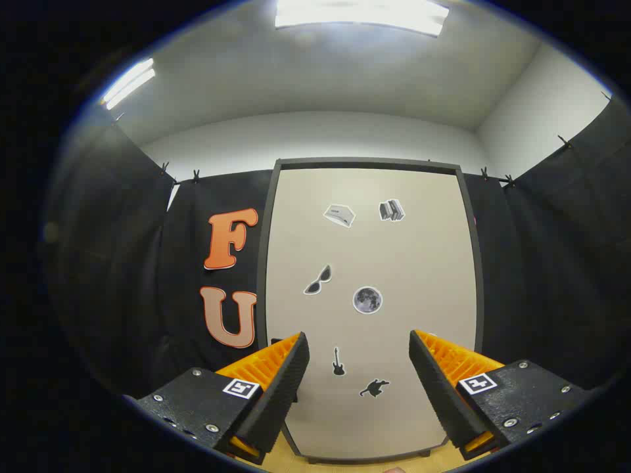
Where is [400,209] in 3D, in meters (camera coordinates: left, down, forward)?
(-0.141, -0.054, 0.339)

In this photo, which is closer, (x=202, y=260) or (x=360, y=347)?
(x=360, y=347)

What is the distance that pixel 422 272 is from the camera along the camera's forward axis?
0.29 metres

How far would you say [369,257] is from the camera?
0.32 m

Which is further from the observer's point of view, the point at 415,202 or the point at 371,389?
the point at 415,202

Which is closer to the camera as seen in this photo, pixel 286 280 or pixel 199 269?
pixel 286 280

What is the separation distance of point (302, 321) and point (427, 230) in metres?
0.26

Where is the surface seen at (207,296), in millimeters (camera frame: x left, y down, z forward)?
(557, 328, 947)

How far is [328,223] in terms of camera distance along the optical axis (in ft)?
1.14

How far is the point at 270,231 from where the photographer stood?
0.36 metres

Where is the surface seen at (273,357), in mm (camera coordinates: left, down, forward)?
(29, 80, 106)

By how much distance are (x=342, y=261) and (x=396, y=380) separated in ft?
0.77

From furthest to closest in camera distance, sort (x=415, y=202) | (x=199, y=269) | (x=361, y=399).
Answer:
(x=199, y=269) > (x=415, y=202) > (x=361, y=399)

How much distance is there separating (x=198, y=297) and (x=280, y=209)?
935 mm

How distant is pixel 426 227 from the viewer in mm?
320

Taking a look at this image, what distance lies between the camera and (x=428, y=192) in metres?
0.34

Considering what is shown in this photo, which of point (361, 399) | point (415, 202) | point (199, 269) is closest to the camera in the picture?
point (361, 399)

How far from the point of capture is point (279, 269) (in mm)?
331

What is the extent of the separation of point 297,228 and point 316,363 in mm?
245

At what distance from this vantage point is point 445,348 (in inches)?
3.60

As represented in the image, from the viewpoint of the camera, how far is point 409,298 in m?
0.28

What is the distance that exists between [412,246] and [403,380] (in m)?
0.25

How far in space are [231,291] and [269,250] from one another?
2.408ft
